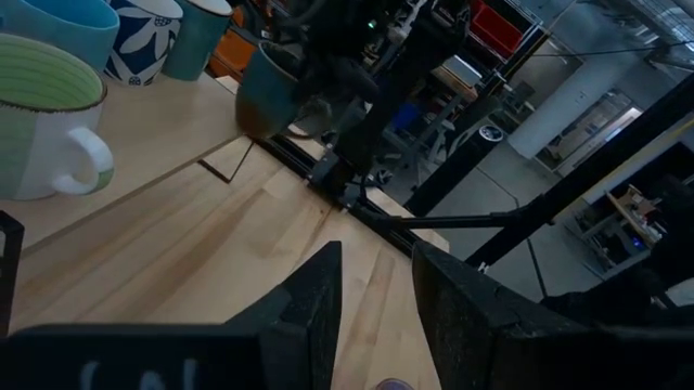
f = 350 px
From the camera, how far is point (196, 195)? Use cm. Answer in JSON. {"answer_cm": 58.2}
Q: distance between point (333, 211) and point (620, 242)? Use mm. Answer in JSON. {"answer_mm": 5197}
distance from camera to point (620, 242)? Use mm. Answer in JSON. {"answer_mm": 4517}
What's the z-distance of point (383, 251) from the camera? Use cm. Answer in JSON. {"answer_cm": 77.6}
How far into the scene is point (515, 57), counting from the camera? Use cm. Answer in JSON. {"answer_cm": 373.6}
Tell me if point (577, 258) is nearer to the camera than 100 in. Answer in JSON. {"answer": false}
